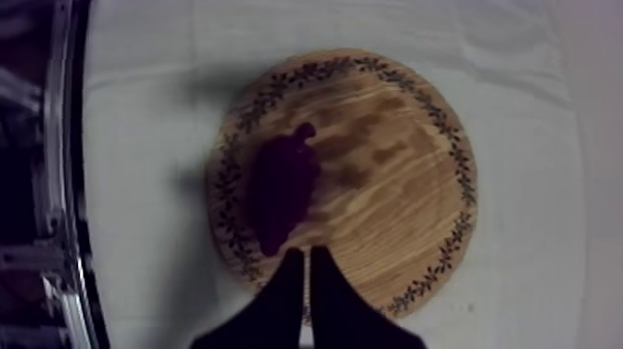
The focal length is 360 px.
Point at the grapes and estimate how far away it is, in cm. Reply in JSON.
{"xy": [281, 193], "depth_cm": 31.8}
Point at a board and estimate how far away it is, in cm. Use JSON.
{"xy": [394, 190], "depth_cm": 38.8}
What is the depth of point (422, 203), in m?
0.394
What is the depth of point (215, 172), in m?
0.344
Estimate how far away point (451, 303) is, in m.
0.401
